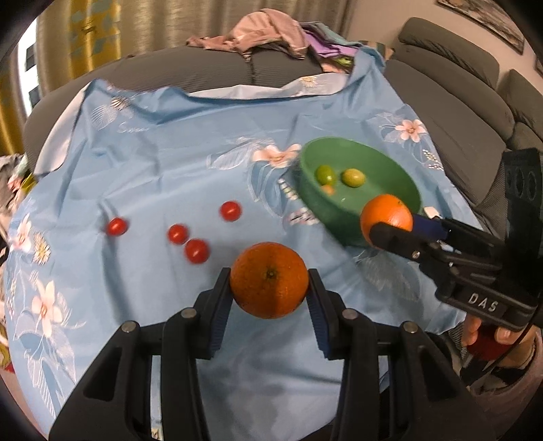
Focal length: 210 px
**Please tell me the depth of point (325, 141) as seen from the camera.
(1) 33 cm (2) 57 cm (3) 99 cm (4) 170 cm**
1

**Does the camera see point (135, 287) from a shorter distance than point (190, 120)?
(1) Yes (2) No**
1

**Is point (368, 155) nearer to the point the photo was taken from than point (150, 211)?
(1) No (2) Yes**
1

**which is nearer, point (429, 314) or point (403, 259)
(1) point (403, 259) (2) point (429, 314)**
2

